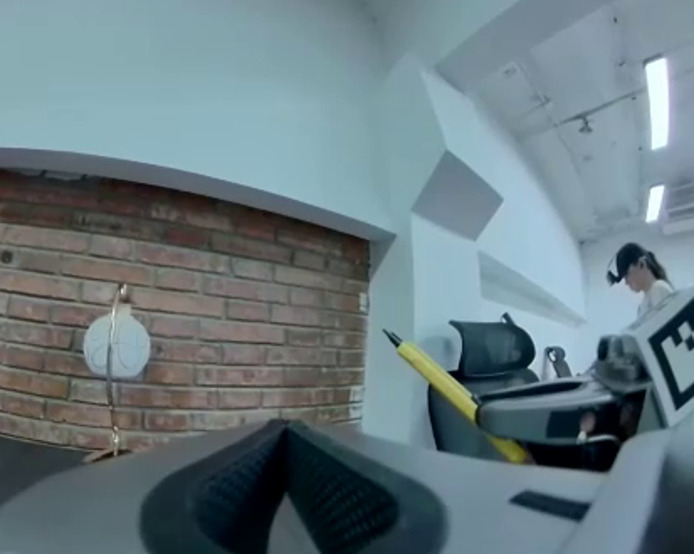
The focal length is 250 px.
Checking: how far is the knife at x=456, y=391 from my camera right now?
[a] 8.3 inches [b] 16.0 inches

a

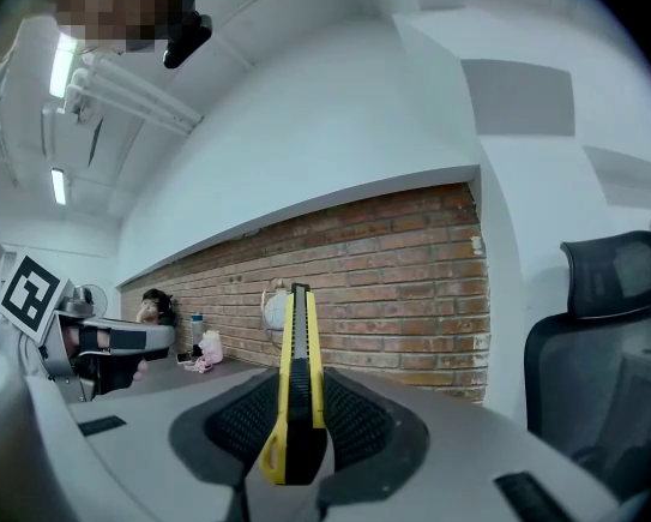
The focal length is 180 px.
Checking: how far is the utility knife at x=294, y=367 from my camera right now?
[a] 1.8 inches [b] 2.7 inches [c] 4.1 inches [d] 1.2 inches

c

